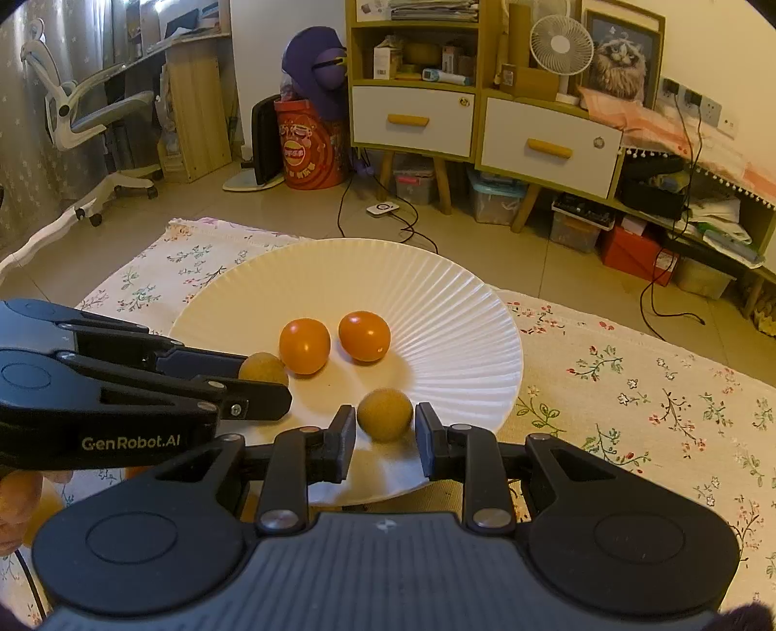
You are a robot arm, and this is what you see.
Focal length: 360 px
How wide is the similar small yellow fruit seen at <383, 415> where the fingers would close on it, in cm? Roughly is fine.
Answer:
2 cm.
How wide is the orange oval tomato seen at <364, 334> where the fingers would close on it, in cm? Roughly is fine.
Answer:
3 cm.
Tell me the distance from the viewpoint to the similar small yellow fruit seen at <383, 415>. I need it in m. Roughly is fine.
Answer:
0.14 m.
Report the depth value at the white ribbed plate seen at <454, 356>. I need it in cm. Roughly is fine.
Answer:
21 cm.
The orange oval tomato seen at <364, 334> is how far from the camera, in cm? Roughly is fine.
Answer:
21 cm.
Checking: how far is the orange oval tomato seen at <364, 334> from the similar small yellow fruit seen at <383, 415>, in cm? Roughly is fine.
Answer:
8 cm.
